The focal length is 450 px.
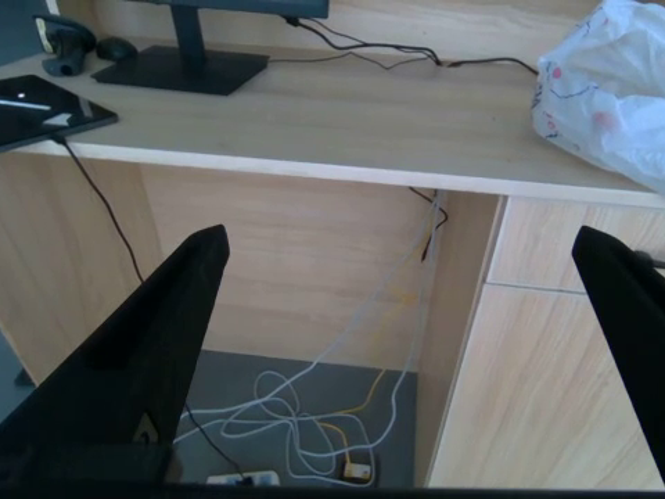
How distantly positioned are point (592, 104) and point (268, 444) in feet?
3.701

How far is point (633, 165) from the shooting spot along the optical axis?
1.421 feet

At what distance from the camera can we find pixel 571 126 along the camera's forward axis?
0.468m

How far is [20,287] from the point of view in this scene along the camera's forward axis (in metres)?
0.843

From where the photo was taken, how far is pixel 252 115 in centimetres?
63.0

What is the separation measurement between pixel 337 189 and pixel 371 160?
539 mm

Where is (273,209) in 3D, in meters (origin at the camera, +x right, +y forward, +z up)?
(-0.138, 1.130, 0.094)

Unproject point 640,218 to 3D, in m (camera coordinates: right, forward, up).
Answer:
(0.348, 0.489, 0.035)

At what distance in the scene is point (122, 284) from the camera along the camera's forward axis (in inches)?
43.88

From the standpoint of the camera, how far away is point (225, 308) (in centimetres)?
137.8

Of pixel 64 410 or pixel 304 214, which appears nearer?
pixel 64 410

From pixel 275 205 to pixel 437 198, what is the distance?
1.262ft

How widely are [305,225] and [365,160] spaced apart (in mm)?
625

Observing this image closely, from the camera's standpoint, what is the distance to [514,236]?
0.528 metres

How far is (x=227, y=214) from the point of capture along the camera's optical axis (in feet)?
3.808

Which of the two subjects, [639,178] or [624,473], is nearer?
[639,178]

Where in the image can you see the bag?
(649,96)
